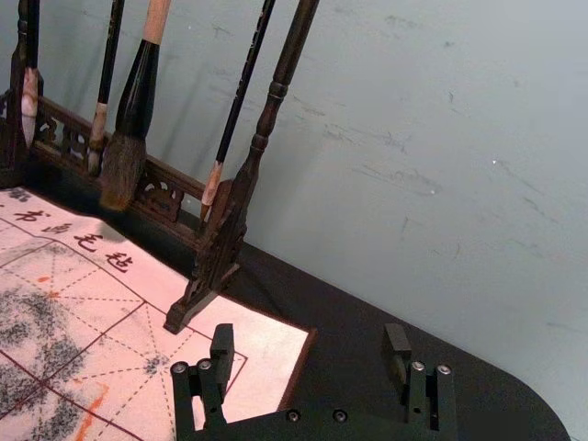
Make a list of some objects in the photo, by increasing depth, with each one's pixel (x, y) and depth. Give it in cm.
white calligraphy practice mat: [86, 353], 24.9 cm
calligraphy brush: [124, 158], 28.8 cm
calligraphy brush: [96, 135], 31.1 cm
calligraphy brush: [30, 83], 32.2 cm
wooden brush stand: [62, 136], 41.5 cm

